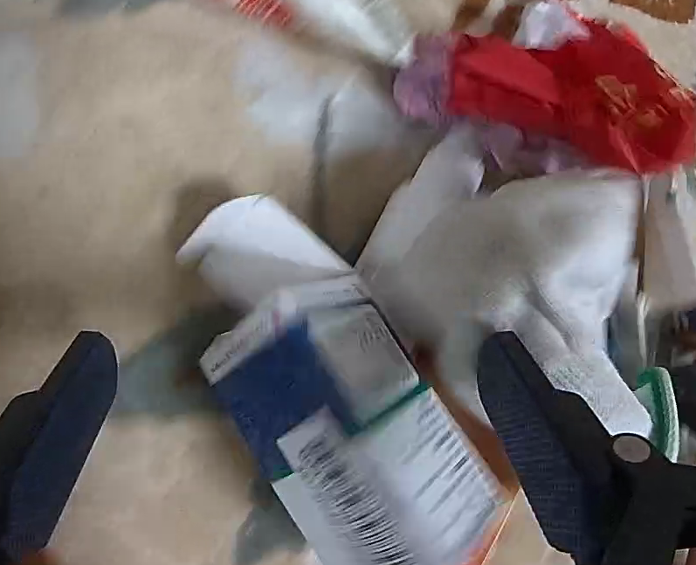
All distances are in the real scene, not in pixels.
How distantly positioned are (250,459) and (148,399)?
36 mm

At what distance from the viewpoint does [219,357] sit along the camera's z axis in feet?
0.461

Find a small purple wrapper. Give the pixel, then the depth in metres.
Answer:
(419, 88), 0.166 metres

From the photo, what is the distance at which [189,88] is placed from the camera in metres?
0.150

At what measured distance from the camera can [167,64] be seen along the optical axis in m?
0.146

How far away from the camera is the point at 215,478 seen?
0.152 m

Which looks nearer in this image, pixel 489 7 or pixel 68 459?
pixel 68 459

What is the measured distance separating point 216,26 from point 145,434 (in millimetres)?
127

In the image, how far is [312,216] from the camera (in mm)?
169

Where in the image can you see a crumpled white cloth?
(527,258)

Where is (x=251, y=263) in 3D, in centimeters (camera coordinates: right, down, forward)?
(-2.6, -0.5, 14.6)

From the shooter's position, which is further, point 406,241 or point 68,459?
point 406,241

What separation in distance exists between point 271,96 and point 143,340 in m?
0.085

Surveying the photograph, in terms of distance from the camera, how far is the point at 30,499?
69 millimetres

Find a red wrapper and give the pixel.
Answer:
(573,100)

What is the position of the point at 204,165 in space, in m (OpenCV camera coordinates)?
(-0.042, -0.034, 0.152)

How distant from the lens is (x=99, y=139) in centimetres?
13.7

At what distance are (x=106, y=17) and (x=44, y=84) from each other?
0.094 ft

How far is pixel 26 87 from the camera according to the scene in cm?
12.6

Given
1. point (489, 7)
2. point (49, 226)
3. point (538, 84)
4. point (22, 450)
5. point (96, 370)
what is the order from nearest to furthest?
point (22, 450)
point (96, 370)
point (49, 226)
point (538, 84)
point (489, 7)
